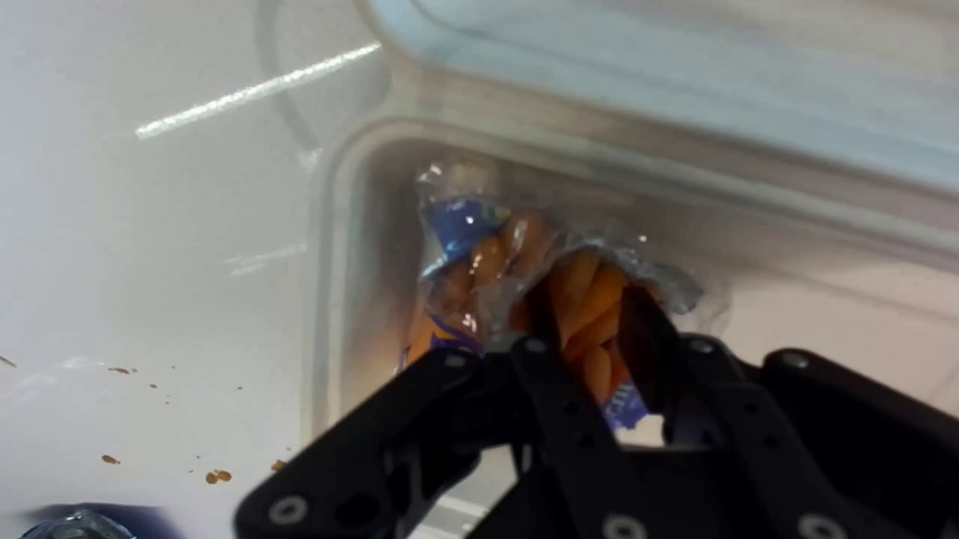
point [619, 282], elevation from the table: 0.7 inches
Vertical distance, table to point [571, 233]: 0.7 inches
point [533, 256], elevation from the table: 1.0 inches
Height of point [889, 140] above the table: 0.0 inches
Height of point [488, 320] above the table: 1.5 inches
